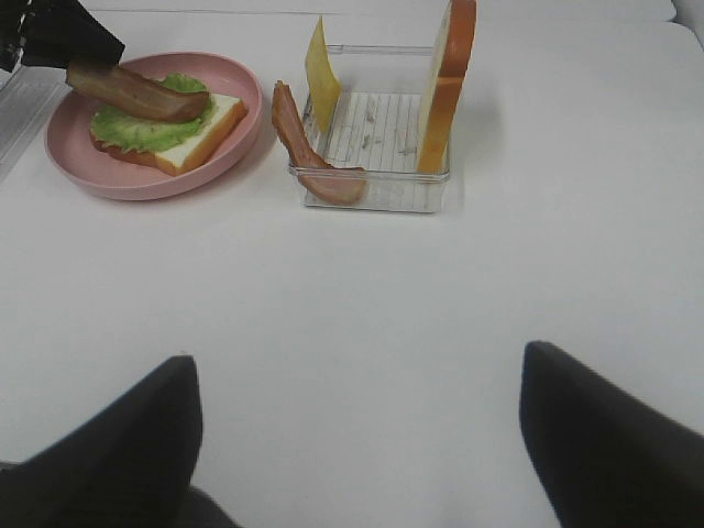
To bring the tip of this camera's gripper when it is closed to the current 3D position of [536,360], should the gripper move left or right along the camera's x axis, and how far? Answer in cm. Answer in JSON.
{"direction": "right", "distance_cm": 3.7}

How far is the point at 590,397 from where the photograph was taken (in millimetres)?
92

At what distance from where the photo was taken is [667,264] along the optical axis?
0.429 m

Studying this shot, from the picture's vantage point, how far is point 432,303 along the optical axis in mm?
414

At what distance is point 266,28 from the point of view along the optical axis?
0.681m

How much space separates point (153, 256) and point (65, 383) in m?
0.117

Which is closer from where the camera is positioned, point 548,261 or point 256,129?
point 548,261

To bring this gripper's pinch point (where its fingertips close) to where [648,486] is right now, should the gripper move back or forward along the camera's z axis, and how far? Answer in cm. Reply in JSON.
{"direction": "back", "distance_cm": 4.6}

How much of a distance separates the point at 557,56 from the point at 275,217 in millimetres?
375

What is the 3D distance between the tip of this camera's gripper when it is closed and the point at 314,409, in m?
0.257

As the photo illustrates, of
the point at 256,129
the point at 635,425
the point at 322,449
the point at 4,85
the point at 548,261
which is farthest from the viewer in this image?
the point at 4,85

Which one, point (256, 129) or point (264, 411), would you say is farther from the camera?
point (256, 129)

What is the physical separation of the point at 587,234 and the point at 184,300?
32.6 centimetres

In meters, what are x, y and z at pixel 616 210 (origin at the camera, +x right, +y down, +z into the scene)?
(0.223, -0.029, 0.467)

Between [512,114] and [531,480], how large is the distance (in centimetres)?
35.6

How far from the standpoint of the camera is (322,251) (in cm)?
45.2

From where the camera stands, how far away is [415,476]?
334 millimetres

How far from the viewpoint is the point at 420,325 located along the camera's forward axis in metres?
0.402

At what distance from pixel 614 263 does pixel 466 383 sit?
0.527 ft

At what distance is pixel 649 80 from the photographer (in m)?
0.583

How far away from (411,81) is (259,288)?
0.950ft

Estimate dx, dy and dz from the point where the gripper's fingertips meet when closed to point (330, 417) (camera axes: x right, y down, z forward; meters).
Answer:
(-0.014, 0.082, 0.240)

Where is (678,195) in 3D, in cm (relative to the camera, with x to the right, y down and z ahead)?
(27.9, -4.2, 47.6)

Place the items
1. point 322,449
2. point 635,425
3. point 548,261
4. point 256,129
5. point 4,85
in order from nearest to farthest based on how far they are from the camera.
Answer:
point 635,425 < point 322,449 < point 548,261 < point 256,129 < point 4,85

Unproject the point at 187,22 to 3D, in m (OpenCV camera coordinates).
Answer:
(-0.206, -0.278, 0.695)

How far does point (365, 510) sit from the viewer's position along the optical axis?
12.74 inches

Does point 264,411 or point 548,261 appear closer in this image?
point 264,411
